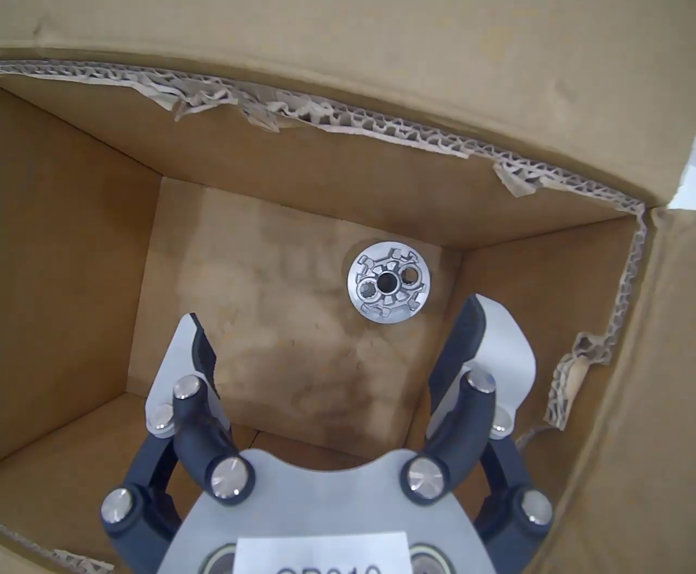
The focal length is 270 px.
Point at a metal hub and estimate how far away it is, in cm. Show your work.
Location: (387, 278)
Edges: (347, 282), (429, 282)
Span in the image = 429 - 347 = 82 px
True span ~ 5.8 cm
Depth = focal length * true span / span in the image = 270 * 5.8 / 82 = 19.1 cm
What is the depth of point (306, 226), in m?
0.24
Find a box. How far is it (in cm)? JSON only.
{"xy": [223, 196], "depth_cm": 23.6}
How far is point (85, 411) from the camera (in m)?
0.22
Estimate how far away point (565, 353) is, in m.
0.11
